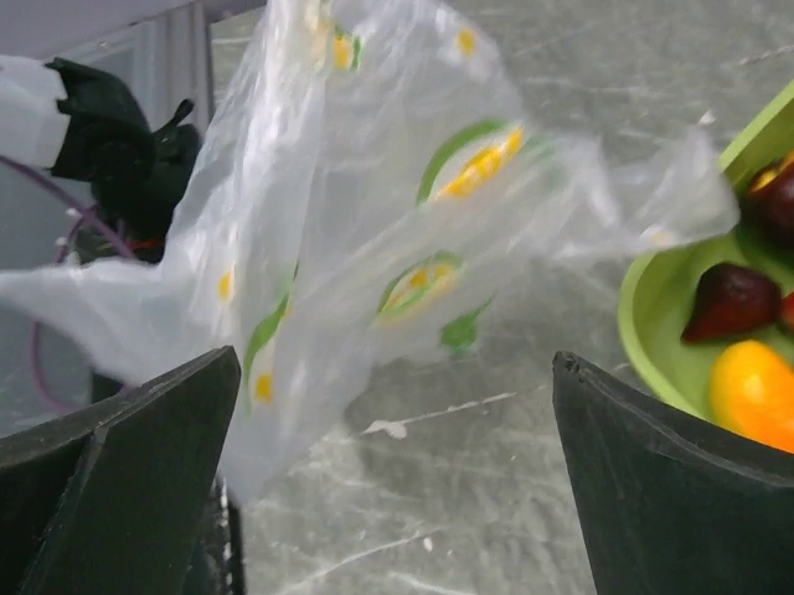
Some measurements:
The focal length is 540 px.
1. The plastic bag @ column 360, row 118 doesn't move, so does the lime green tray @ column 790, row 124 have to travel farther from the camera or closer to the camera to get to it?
closer
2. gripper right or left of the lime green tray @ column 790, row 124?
left
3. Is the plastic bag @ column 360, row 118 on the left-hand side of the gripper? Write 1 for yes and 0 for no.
1
